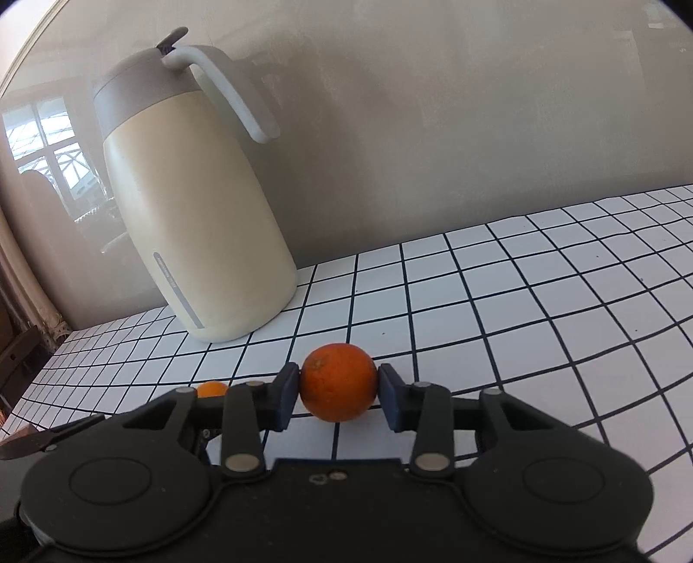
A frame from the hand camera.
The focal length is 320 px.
What is the distance between the camera and the larger orange seen at (x=339, y=380) in centimeters? Answer in JSON.
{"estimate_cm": 12.5}
Distance of the spot at (x=301, y=380) from the lens in centimeters? Answer in JSON.
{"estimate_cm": 13.2}
Estimate how far the larger orange seen at (x=339, y=380) lies from the spot at (x=497, y=114) in the physical scene. (in centimeters) Answer in JSON.
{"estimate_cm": 30.9}
How far apart are the spot at (x=500, y=185) and the spot at (x=115, y=227) in real space, point to point in centimeters? Answer in JSON.
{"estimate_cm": 52.1}
Depth reading at the spot at (x=500, y=185) in centimeters? Answer in JSON.
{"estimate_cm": 30.8}
